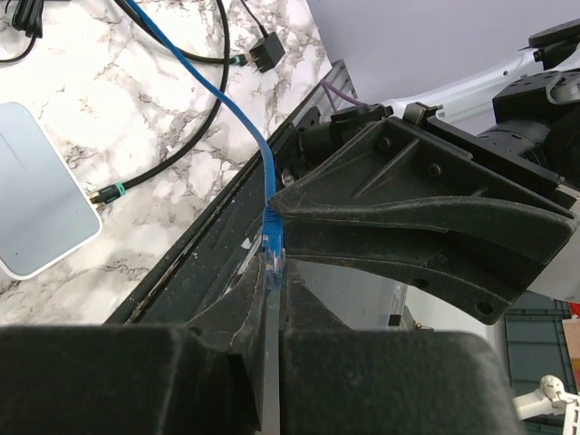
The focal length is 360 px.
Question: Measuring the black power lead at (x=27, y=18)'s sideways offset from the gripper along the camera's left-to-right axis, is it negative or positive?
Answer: negative

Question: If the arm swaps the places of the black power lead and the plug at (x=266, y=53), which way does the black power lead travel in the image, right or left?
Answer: right

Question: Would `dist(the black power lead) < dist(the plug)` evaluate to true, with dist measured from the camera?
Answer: yes

